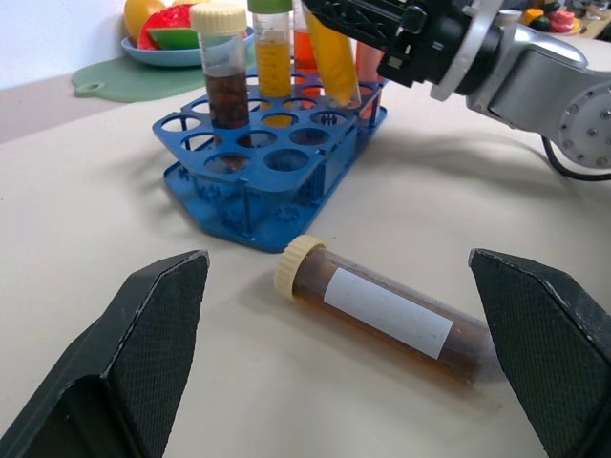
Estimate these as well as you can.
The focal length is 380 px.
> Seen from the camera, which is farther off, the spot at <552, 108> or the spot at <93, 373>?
spot at <552, 108>
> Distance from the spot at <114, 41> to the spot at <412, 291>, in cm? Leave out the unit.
65.3
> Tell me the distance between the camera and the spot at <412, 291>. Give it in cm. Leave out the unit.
17.4
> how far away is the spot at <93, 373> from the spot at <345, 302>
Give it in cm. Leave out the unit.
12.9
